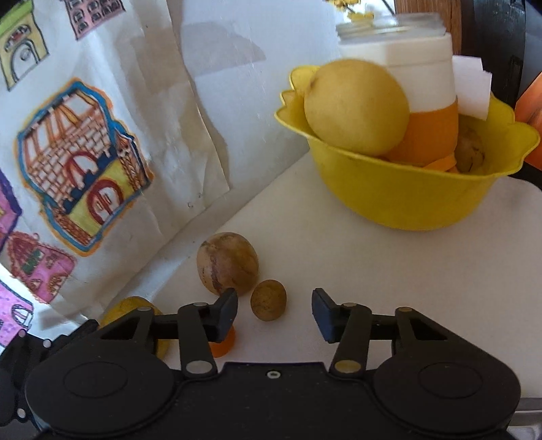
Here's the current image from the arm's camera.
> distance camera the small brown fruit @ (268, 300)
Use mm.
Approx. 172 millimeters.
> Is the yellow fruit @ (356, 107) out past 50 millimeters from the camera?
Yes.
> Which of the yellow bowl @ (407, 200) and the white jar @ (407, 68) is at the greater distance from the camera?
The yellow bowl.
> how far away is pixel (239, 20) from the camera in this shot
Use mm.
Approx. 151 millimeters.
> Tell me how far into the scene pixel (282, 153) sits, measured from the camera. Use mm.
Approx. 264 millimeters.
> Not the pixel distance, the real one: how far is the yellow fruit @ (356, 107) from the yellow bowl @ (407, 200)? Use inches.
Approx. 2.9 inches.
